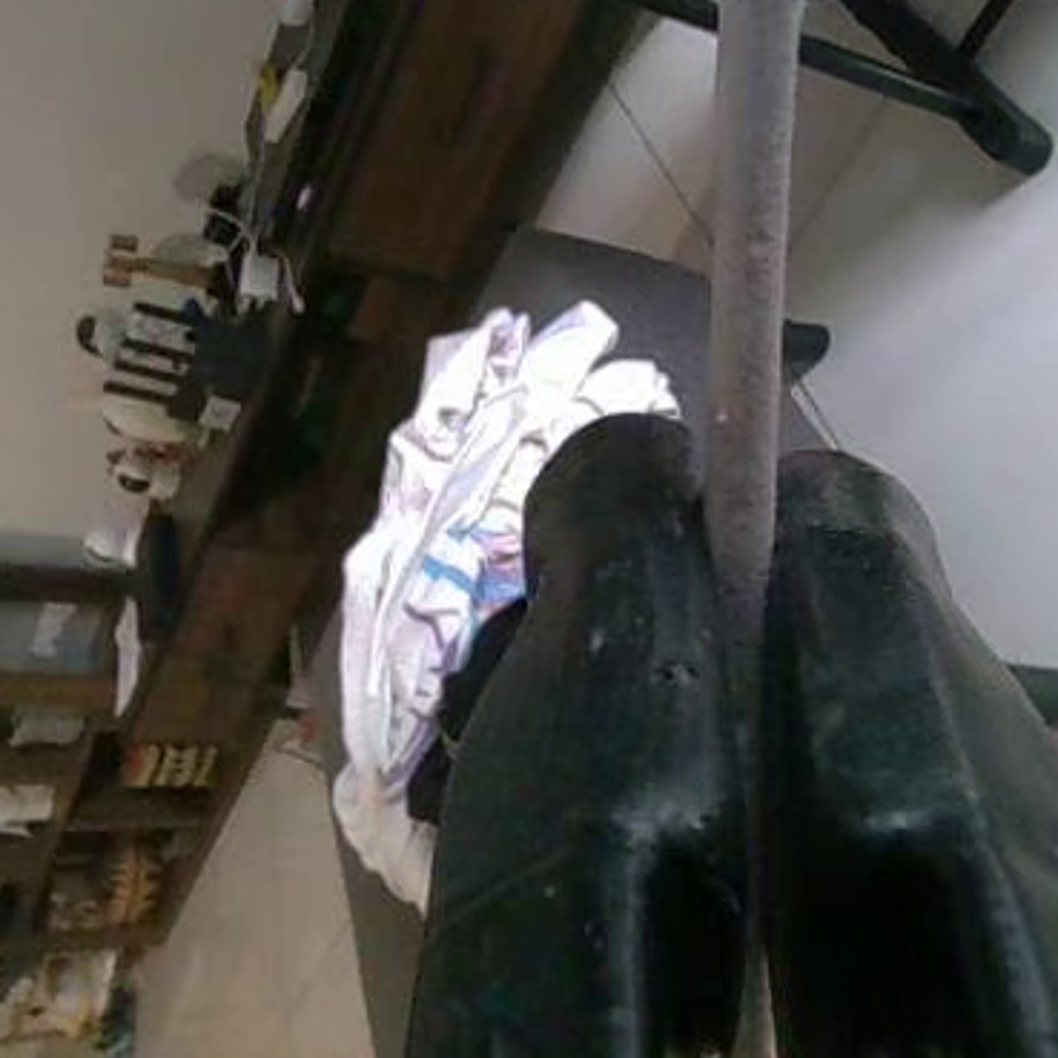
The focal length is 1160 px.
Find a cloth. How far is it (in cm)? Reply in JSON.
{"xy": [440, 563], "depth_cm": 73.2}
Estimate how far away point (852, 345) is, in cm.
115.5
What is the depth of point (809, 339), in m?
1.13
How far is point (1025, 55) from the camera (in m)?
1.03
